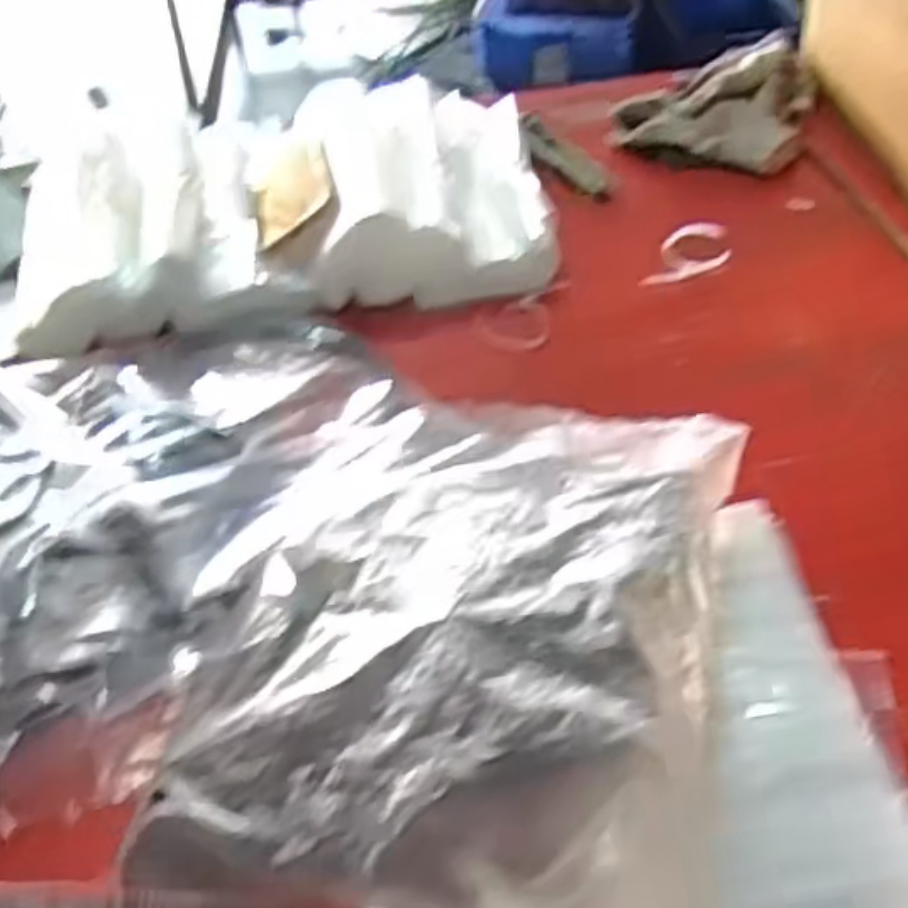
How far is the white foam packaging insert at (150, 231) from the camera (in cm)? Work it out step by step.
Edge pixels: (136, 103), (136, 337)
Actual size ≈ 20.5 cm
Size in the image = 337 - 103 = 234 px
Focal length ≈ 1080 px
Distance from the camera = focal length · actual size / size in the image = 1080 · 20.5 / 234 = 94.6 cm
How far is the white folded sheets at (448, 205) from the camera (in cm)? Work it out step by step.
Edge pixels: (310, 263), (560, 263)
Actual size ≈ 22.4 cm
Size in the image = 560 - 310 = 250 px
Distance from the camera = focal length · actual size / size in the image = 1080 · 22.4 / 250 = 96.8 cm
